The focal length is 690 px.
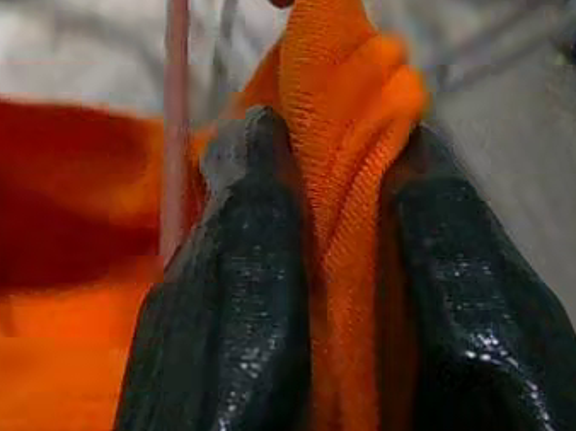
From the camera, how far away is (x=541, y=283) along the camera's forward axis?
0.218ft

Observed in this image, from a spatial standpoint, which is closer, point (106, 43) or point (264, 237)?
point (264, 237)

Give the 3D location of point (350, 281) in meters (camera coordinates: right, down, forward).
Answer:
(0.007, 0.007, 0.075)

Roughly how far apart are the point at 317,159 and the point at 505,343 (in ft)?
0.098

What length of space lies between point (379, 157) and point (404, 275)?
0.055 ft

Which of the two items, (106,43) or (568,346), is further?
(106,43)

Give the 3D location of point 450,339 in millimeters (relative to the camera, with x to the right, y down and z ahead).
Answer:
(14, 11, 61)

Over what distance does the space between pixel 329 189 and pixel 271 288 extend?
0.063ft

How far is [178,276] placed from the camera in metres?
0.066

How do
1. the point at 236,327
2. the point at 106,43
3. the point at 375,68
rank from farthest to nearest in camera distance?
the point at 106,43 > the point at 375,68 > the point at 236,327

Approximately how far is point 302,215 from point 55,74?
930 millimetres

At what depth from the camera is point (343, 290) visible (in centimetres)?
7.5

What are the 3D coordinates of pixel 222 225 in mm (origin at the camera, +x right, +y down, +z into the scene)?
(-6, 1, 67)

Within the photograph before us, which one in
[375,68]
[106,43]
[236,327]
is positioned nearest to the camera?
[236,327]

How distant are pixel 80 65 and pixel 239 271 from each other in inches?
37.68

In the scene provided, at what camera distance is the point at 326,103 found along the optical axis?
0.267ft

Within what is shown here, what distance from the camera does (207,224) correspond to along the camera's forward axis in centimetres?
6.9

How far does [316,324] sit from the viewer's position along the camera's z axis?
0.075 m

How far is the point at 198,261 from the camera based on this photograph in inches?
2.57

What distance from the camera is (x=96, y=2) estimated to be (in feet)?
3.259

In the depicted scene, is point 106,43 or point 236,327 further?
point 106,43

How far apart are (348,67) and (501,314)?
0.035 meters

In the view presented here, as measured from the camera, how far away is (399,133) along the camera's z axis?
0.257ft
